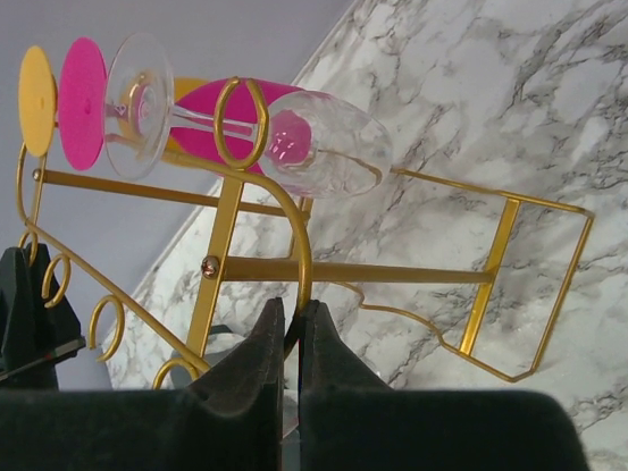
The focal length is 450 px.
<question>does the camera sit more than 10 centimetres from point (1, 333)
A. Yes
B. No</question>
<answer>A. Yes</answer>
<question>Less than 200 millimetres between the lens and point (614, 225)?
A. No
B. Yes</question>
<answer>A. No</answer>
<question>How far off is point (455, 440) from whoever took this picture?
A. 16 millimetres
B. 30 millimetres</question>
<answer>B. 30 millimetres</answer>
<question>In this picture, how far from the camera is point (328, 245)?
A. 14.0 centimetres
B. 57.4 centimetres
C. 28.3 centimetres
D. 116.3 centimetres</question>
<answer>B. 57.4 centimetres</answer>
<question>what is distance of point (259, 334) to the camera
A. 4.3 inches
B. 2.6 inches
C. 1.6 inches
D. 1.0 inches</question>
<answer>A. 4.3 inches</answer>
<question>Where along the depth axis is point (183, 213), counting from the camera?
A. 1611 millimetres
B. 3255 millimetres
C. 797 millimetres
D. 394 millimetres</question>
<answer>C. 797 millimetres</answer>
